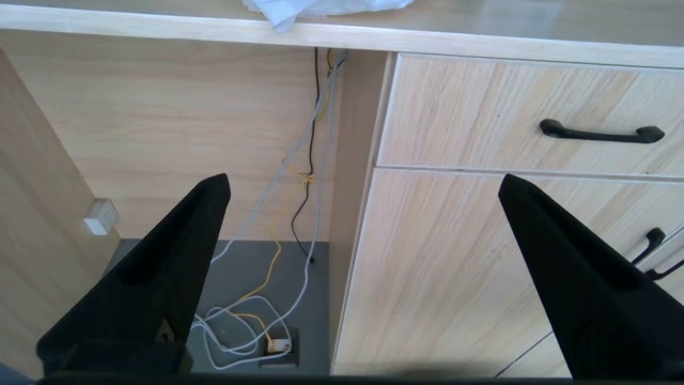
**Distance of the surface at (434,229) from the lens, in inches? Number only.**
18.2

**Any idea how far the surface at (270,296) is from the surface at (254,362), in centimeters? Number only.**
19.1

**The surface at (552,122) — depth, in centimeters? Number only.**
33.8

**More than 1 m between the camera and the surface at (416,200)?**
no

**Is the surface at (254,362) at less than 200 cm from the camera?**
yes

